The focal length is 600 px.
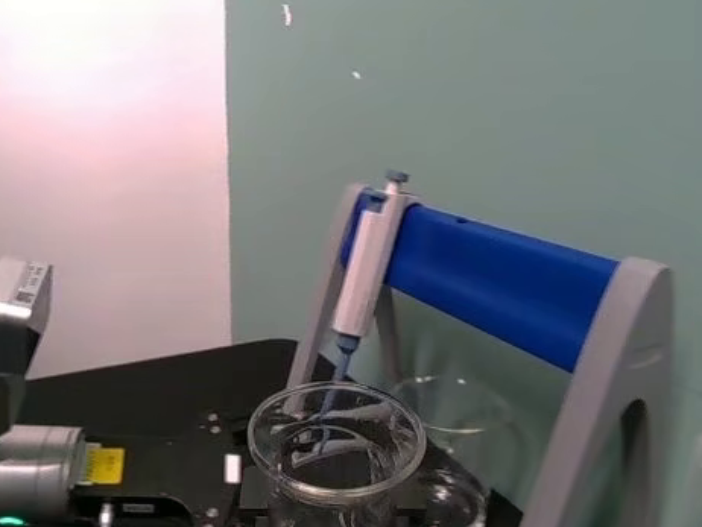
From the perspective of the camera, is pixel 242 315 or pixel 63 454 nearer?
pixel 63 454

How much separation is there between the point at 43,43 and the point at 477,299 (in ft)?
2.610

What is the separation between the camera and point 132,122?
96.5 cm

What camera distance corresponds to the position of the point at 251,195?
0.996 meters

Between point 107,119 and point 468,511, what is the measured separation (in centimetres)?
80.1

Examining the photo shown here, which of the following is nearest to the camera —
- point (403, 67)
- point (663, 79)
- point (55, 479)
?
point (55, 479)

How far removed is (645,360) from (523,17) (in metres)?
0.292

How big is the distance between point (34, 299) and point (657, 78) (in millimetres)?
394

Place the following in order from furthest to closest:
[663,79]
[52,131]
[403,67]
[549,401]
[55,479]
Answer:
[52,131]
[403,67]
[549,401]
[663,79]
[55,479]

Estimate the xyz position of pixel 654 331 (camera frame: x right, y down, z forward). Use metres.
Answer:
(0.165, 0.038, 0.337)

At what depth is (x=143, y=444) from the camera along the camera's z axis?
360mm

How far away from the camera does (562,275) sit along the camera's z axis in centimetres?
37.1

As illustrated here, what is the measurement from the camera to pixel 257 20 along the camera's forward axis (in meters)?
0.900

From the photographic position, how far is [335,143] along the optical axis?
0.755 meters

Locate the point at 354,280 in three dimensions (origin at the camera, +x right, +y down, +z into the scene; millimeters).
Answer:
(2, 14, 489)

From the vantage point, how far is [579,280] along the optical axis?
0.361 meters

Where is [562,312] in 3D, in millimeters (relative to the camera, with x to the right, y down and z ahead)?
(126, 29, 366)

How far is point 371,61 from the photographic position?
26.42 inches

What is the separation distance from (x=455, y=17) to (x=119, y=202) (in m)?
0.662

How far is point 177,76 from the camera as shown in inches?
38.50

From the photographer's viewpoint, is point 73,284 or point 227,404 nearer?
point 227,404

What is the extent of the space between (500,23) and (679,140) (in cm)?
18.6

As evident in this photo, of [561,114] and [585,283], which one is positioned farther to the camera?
[561,114]
